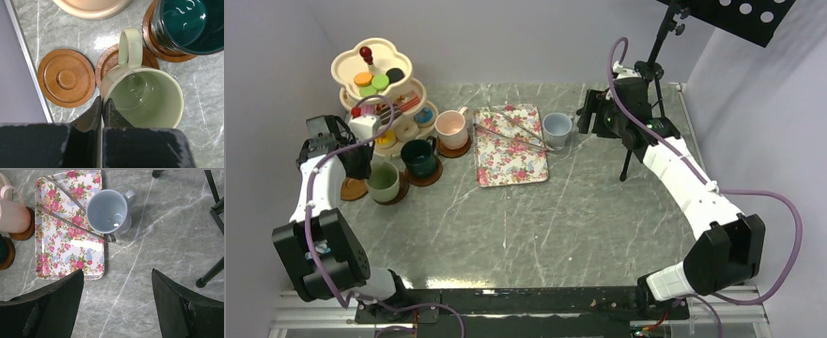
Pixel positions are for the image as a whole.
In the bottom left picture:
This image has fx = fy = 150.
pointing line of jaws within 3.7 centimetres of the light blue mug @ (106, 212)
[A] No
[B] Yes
[A] No
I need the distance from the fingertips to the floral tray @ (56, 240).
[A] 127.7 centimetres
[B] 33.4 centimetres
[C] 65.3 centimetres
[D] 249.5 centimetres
[B] 33.4 centimetres
